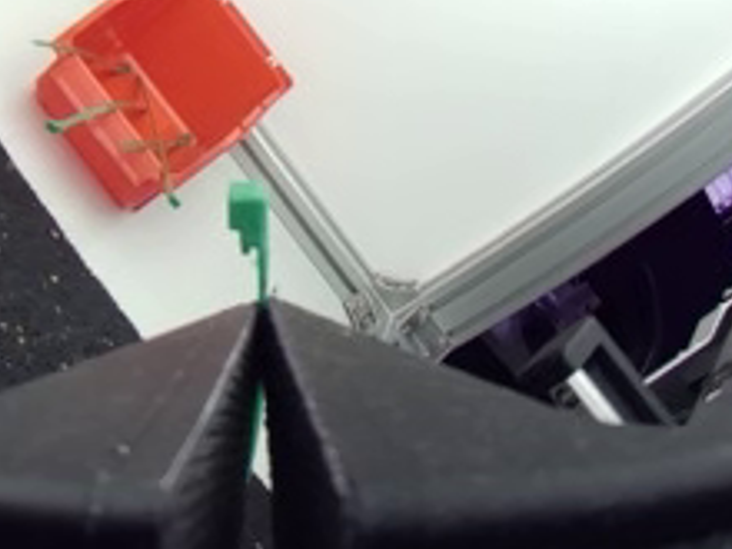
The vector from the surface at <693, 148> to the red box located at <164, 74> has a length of 56.4 cm.
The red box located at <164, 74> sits 70.9 cm from the camera.
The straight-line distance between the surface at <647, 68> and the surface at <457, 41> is 21.4 cm.
